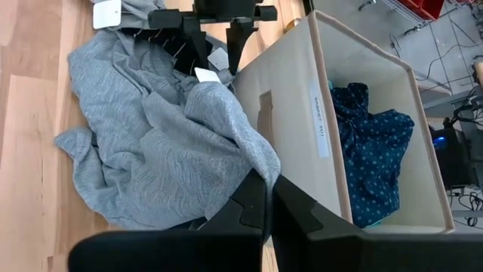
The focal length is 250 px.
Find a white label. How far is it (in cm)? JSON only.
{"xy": [314, 90], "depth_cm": 28.4}
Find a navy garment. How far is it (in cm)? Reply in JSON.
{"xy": [374, 134], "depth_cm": 36.7}
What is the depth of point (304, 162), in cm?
28.8
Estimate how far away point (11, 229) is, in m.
0.254
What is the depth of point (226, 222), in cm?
6.1
